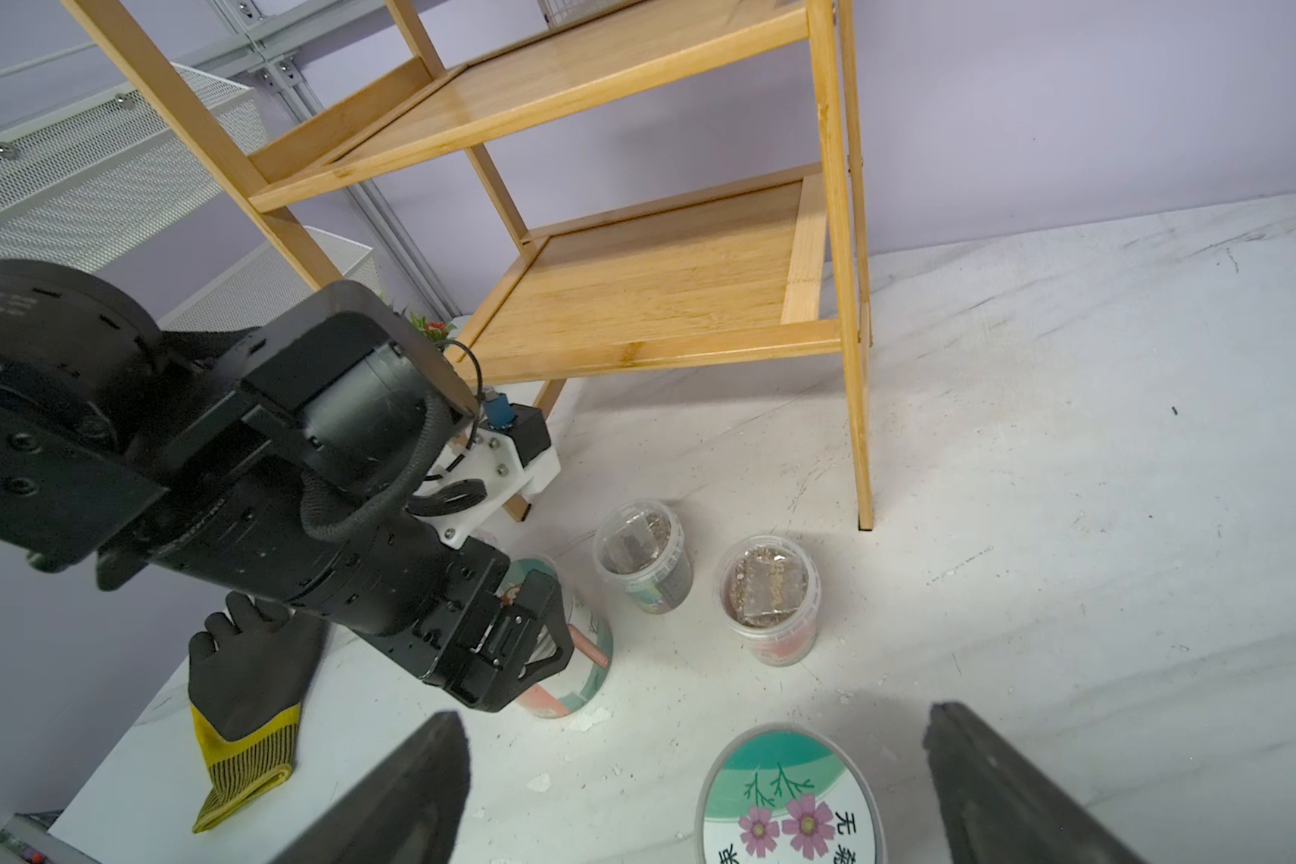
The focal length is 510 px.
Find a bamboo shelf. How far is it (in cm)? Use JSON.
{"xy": [643, 289], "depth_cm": 39.7}
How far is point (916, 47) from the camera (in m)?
0.510
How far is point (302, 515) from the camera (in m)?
0.193
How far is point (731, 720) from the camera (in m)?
0.345
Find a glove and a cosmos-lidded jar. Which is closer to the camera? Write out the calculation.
Glove: at (241, 709), depth ≈ 46.1 cm
Cosmos-lidded jar: at (794, 819), depth ≈ 22.7 cm
Depths: 22.7 < 46.1
Answer: cosmos-lidded jar
